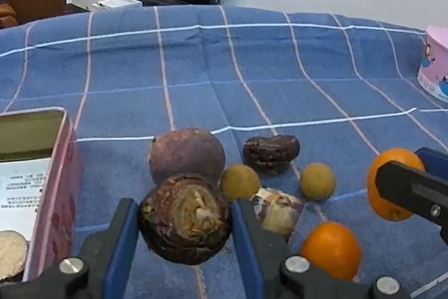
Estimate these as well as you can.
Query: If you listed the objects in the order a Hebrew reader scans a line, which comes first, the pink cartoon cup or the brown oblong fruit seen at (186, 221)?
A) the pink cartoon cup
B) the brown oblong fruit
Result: A
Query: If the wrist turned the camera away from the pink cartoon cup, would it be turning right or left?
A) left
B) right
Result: A
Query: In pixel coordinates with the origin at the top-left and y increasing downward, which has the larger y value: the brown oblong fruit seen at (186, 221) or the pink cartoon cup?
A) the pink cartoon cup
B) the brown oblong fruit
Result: B
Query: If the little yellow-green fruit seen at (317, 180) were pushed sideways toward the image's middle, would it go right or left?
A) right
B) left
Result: B
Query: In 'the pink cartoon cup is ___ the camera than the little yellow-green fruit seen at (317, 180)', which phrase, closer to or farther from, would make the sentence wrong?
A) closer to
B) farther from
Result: A
